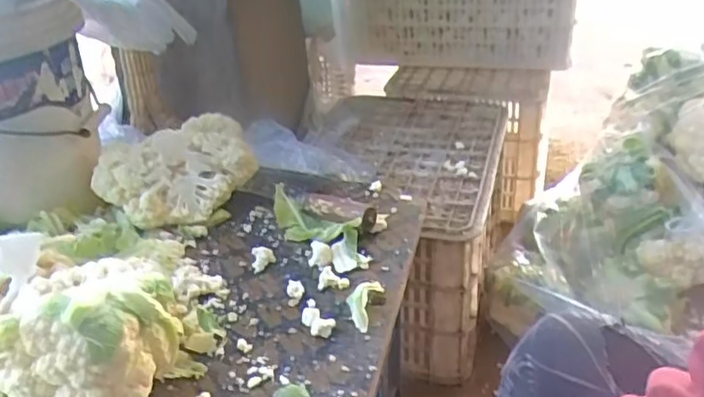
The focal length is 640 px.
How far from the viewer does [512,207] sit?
4.520ft

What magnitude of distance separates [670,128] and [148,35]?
0.945m

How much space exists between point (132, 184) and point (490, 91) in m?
0.764

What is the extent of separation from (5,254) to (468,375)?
0.720 metres

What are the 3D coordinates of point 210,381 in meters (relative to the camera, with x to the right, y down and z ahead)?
(-0.117, 0.151, 0.526)

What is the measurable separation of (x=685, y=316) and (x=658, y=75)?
1.481 feet

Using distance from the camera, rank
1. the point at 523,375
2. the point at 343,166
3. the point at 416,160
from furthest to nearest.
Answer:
the point at 416,160
the point at 343,166
the point at 523,375

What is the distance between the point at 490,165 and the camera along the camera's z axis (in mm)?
1007

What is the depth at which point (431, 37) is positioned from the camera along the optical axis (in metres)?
1.304

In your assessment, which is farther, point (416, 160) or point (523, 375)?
point (416, 160)

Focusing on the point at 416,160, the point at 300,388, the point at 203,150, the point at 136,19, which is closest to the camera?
the point at 300,388

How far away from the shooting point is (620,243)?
42.04 inches

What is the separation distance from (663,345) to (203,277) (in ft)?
1.336

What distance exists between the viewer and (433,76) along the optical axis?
1322 mm

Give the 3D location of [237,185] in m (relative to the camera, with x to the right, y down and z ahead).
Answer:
(-0.135, -0.016, 0.748)

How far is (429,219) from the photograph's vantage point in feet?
2.861

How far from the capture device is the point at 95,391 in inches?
17.31

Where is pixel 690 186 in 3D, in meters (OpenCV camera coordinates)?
(0.602, -0.022, 1.132)

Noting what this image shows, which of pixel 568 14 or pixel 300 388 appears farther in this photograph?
pixel 568 14

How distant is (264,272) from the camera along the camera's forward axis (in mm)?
650

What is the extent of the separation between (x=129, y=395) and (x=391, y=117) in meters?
0.775

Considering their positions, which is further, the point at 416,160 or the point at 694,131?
the point at 694,131

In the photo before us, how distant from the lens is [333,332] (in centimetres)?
57.0
